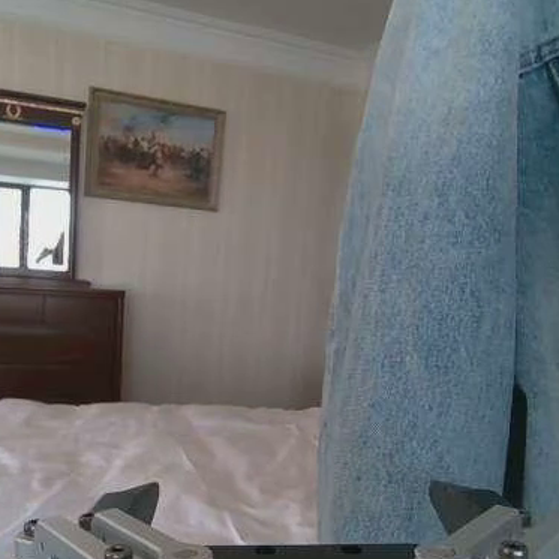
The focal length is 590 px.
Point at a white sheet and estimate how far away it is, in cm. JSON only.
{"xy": [234, 469], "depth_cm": 127.4}
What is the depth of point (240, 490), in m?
1.156
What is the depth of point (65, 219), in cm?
338.7
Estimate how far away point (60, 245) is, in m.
3.402
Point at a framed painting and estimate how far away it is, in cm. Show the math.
Position in the image: (153, 152)
Endpoints: (87, 141), (221, 157)
Apparent span = √((221 - 87)² + (157 - 141)²) = 135 px
Real span ≈ 78.1 cm
Depth = focal length · real span / apparent span = 590 · 78.1 / 135 = 341.3 cm
